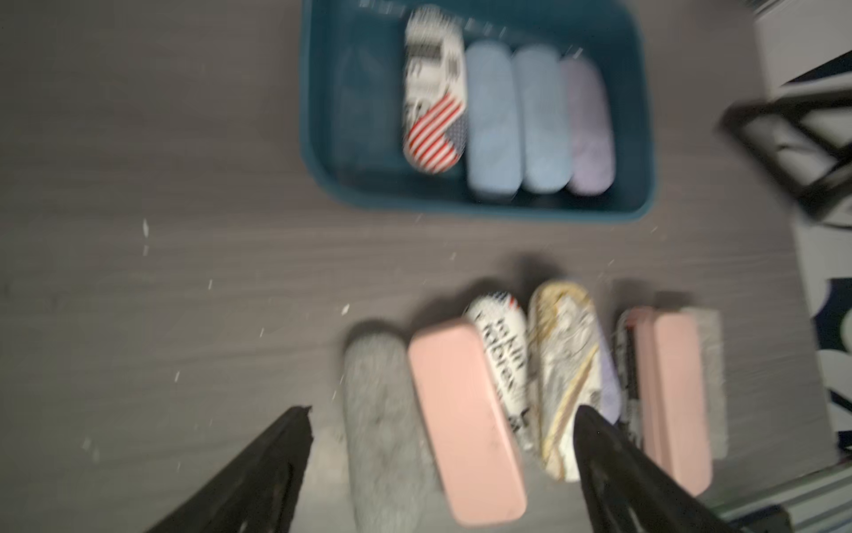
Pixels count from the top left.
Tell me the end-effector-frame translation to the pink case at (477, 458). I need it in inches. Roughly is fine. Travel 1 in right, 7 in down and 4 in forward.
